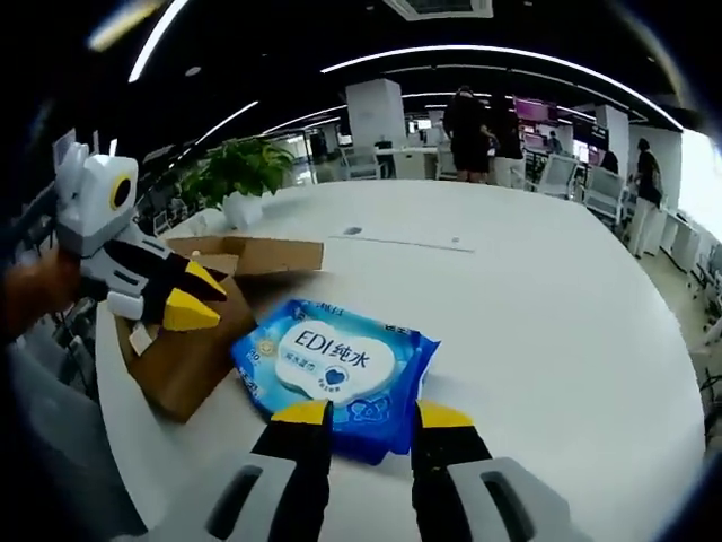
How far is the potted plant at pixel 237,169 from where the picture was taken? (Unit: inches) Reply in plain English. The potted plant at pixel 237,169 has a depth from the camera of 22.0 inches.
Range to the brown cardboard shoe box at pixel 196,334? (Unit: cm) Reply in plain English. Relative to the camera, the brown cardboard shoe box at pixel 196,334 sits at a depth of 18.8 centimetres.
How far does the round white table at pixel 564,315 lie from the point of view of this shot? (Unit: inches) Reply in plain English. The camera is separated from the round white table at pixel 564,315 by 8.9 inches.
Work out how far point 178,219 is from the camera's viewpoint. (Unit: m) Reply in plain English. Point 178,219 sits 3.800 metres from the camera.
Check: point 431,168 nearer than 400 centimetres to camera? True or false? true
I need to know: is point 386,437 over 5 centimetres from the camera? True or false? true
